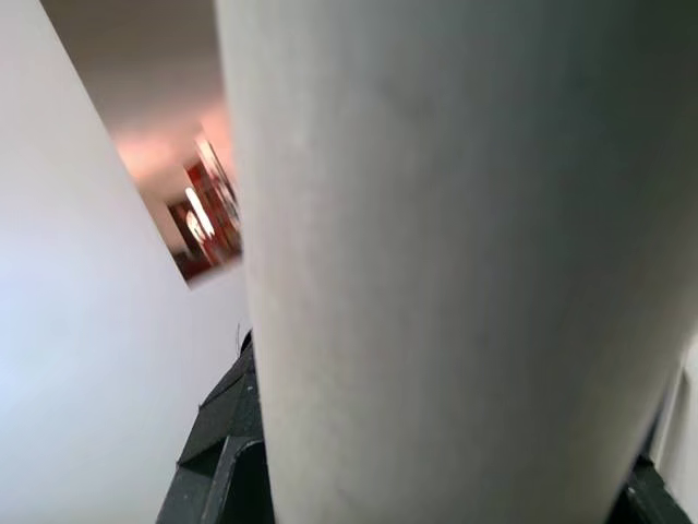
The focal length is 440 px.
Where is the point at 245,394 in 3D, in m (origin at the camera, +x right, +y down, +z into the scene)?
(-0.016, 0.021, 0.069)

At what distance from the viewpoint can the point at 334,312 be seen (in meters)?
0.05

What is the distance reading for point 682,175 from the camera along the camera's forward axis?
0.04 meters

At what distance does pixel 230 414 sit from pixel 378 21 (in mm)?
56

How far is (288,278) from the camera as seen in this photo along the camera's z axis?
0.05m

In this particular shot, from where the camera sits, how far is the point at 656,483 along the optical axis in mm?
64

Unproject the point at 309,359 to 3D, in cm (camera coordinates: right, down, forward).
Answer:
(-0.5, 1.3, 5.5)

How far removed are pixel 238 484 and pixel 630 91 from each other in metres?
0.07

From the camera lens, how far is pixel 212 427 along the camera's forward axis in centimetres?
6.7

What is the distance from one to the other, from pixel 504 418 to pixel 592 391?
0.01m

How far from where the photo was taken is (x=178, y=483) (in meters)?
0.06

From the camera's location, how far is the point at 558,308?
0.151 feet

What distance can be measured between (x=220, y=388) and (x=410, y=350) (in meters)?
0.04

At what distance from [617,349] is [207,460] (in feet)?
0.18

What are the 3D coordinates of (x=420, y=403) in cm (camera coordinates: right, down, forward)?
(0.8, 1.7, 5.2)

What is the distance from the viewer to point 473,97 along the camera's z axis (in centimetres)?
3.9

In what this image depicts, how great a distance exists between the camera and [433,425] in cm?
5.4
